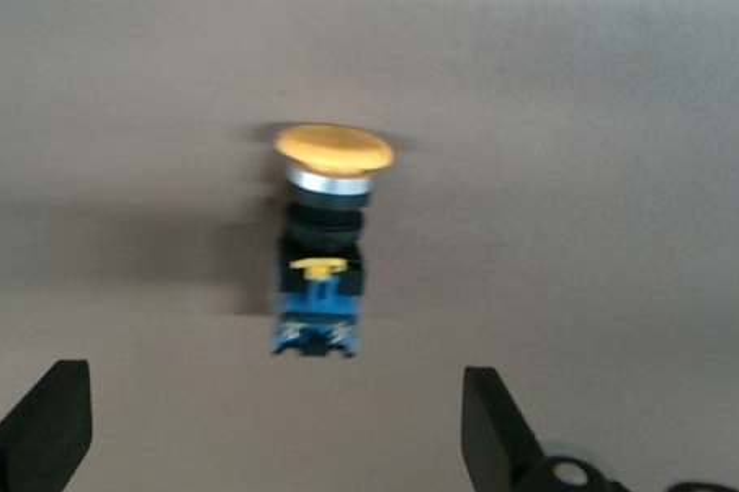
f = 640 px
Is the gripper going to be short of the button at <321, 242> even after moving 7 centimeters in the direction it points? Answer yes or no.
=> No.
